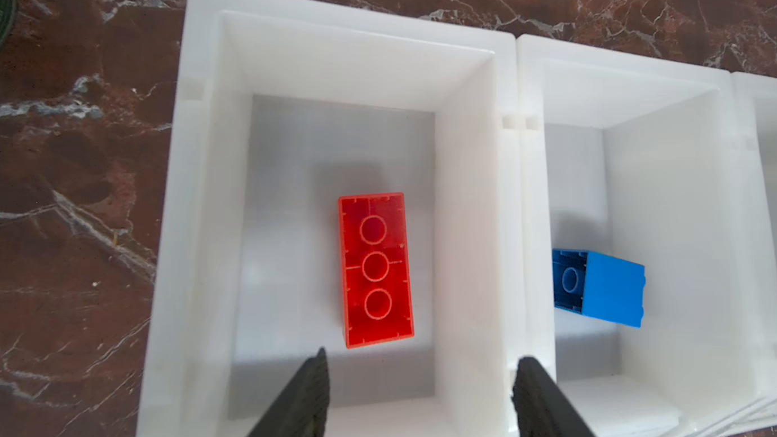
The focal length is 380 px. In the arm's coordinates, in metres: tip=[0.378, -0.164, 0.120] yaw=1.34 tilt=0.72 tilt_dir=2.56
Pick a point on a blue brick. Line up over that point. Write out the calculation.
Blue brick: at (600, 287)
Going straight down, the gripper lands at: (364, 321)
Offset right in the picture ~ 0.124 m
Offset up in the picture ~ 0.011 m
Picture right, in the arm's axes = (cos(yaw), sin(yaw)) = (cos(1.34), sin(1.34)) = (0.229, 0.973)
Picture up, in the arm's axes = (-sin(yaw), cos(yaw)) = (-0.973, 0.229)
Move = offset right * picture right + offset up * picture up = 0.124 * (0.229, 0.973) + 0.011 * (-0.973, 0.229) = (0.018, 0.123) m
New position = tip + move = (0.378, -0.164) + (0.018, 0.123) = (0.396, -0.041) m
Distance to move = sqrt(0.018**2 + 0.123**2) = 0.124 m
Lined up before moving (within 0.02 m)? 0.124 >= 0.02, so no
